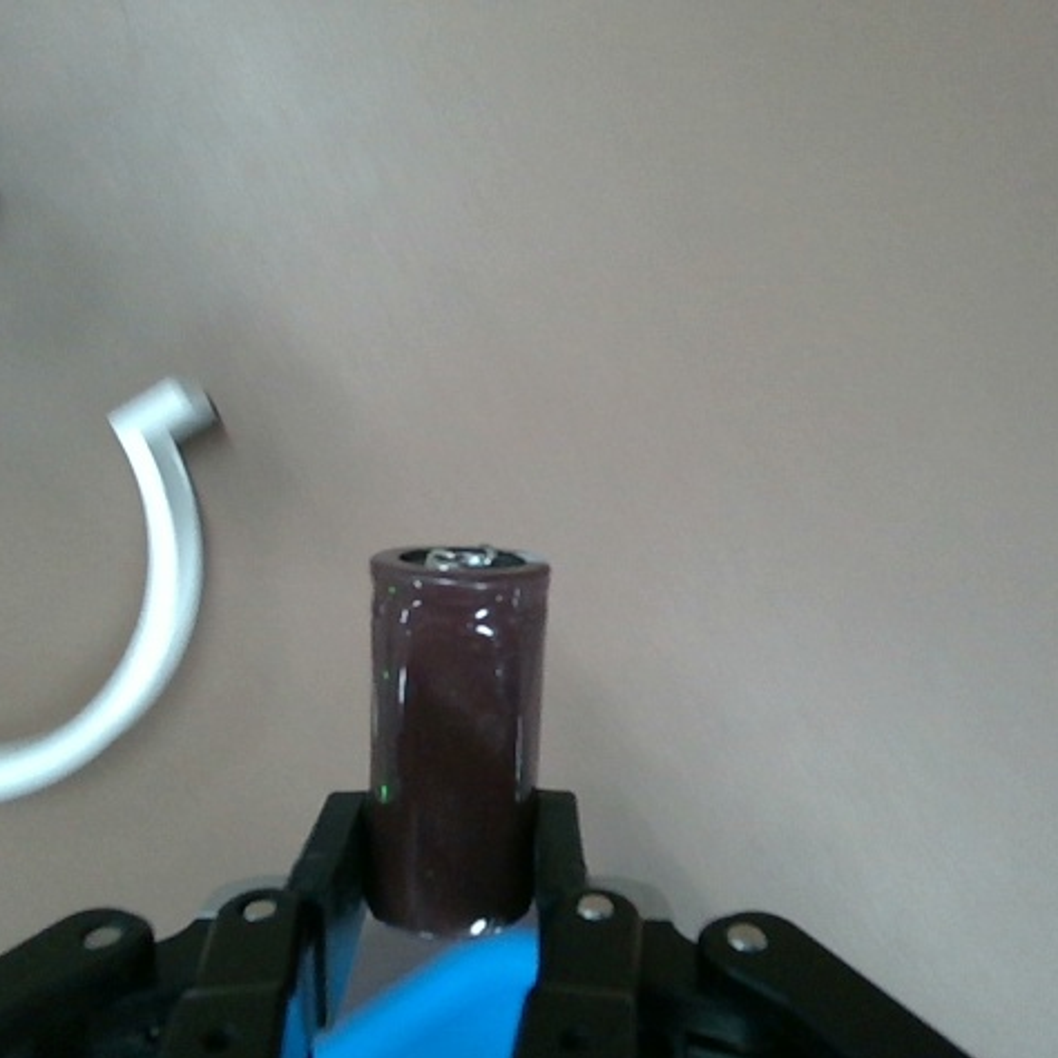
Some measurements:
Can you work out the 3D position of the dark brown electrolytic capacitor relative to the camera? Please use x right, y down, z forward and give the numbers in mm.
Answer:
(-7, 31, 138)
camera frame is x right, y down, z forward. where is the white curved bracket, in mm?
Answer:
(-136, 61, 285)
